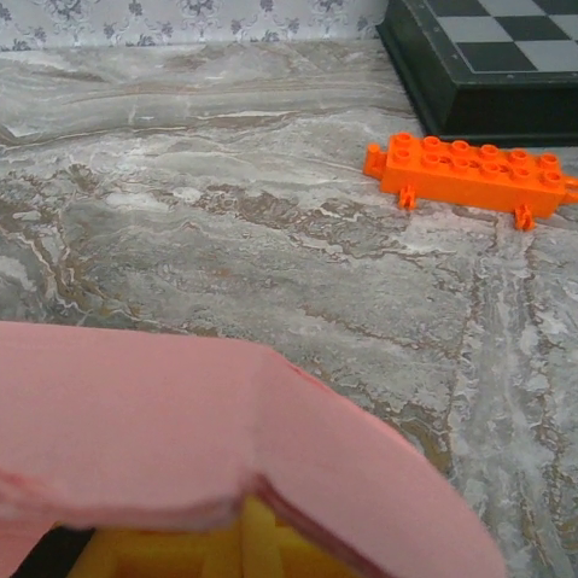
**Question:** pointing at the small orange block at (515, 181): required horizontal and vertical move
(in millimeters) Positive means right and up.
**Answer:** 152, 17

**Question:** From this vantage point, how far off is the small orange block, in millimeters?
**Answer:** 255

